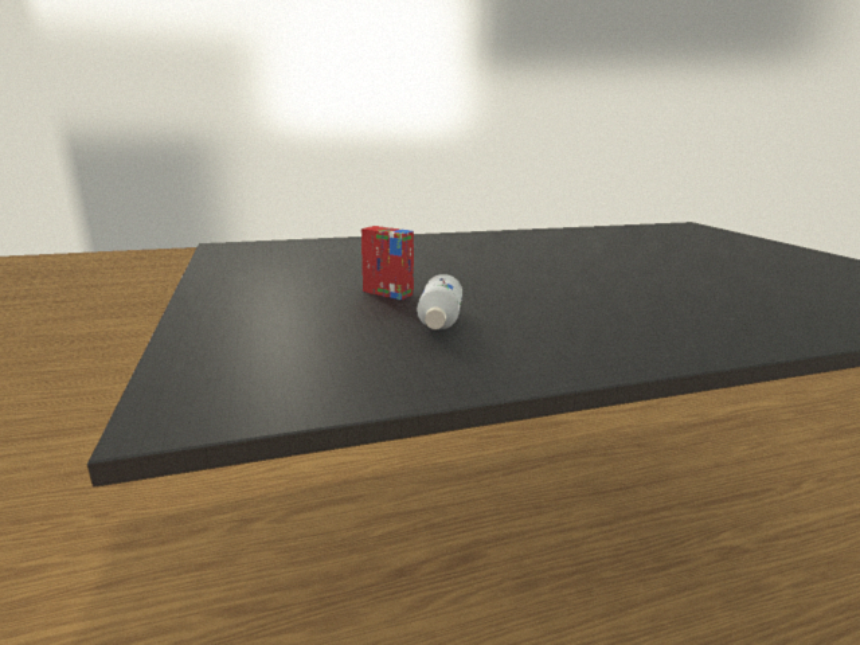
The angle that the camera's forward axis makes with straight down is 69 degrees.
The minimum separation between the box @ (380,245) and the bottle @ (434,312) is 7 centimeters.
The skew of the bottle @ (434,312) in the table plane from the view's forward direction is 7 degrees.
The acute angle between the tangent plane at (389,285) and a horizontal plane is 90 degrees.
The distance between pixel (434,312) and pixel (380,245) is 24 centimeters.
